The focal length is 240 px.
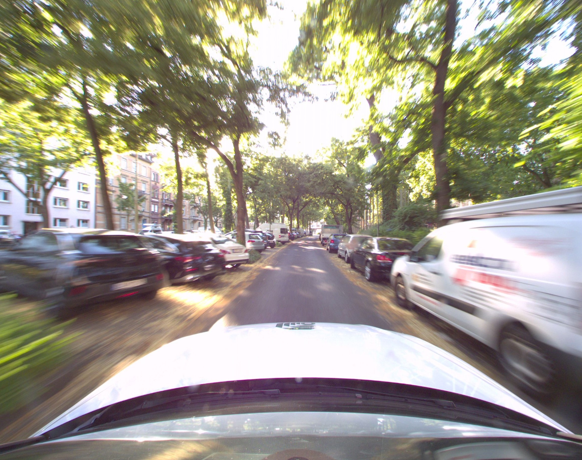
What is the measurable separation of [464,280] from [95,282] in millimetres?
5686

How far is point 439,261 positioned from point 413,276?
82 cm

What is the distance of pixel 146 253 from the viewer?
16.2ft

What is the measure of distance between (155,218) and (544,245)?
197ft

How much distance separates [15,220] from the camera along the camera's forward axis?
2822cm

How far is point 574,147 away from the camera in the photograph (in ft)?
17.8

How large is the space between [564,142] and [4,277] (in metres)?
12.1

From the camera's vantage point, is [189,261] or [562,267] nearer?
[562,267]

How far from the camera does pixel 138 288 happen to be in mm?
4658

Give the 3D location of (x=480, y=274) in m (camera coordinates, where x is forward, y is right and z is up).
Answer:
(2.90, 2.30, -0.53)

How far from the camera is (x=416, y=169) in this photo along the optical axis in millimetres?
12969

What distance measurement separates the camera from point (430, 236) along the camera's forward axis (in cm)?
420

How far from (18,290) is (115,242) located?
7.43 feet

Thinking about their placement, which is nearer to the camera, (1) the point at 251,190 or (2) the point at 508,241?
(2) the point at 508,241

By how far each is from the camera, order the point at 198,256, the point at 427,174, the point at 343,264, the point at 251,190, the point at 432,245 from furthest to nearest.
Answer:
the point at 251,190 > the point at 427,174 > the point at 343,264 > the point at 198,256 > the point at 432,245

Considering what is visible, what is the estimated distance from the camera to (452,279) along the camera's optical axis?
338 centimetres

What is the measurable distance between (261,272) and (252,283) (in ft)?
6.33

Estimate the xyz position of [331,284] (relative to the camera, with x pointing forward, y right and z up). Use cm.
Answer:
(703, 119, -157)

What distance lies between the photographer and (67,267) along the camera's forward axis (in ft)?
12.5

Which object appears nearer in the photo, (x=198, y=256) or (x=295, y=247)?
(x=198, y=256)

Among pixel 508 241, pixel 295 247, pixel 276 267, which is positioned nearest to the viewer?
pixel 508 241

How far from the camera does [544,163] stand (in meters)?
5.93

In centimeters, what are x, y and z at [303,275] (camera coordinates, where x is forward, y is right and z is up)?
(867, 45, -161)
